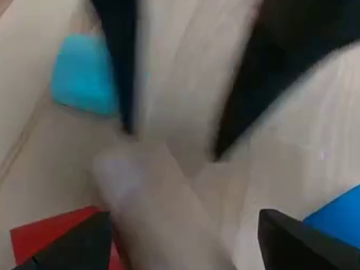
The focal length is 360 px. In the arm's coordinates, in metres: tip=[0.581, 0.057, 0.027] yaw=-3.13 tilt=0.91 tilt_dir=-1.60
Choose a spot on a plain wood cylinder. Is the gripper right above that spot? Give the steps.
Plain wood cylinder: at (156, 235)
Spot straight below the gripper: (179, 227)
Error right in the image ≈ -0.007 m
Error up in the image ≈ -0.003 m
Image right, in the arm's axes = (cos(yaw), sin(yaw)) = (cos(-3.13), sin(-3.13)) = (-1.000, -0.012)
Image up, in the arm's axes = (-sin(yaw), cos(yaw)) = (0.012, -1.000)
Move = error right × image right + error up × image up = -0.007 × (-1.000, -0.012) + (-0.003) × (0.012, -1.000) = (0.007, 0.003) m
Goal = tip + move = (0.581, 0.057) + (0.007, 0.003) = (0.588, 0.060) m
Length of the move = √(0.007² + 0.003²) = 0.008 m
Lined up (within 0.02 m)? 0.008 < 0.02, so yes
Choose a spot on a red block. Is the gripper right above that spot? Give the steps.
Red block: at (38, 236)
Spot straight below the gripper: (179, 227)
Error right in the image ≈ -0.044 m
Error up in the image ≈ -0.002 m
Image right, in the arm's axes = (cos(yaw), sin(yaw)) = (cos(-3.13), sin(-3.13)) = (-1.000, -0.012)
Image up, in the arm's axes = (-sin(yaw), cos(yaw)) = (0.012, -1.000)
Move = error right × image right + error up × image up = -0.044 × (-1.000, -0.012) + (-0.002) × (0.012, -1.000) = (0.044, 0.003) m
Goal = tip + move = (0.581, 0.057) + (0.044, 0.003) = (0.625, 0.060) m
Length of the move = √(0.044² + 0.003²) = 0.044 m
Lined up (within 0.02 m)? 0.044 ≥ 0.02, so no
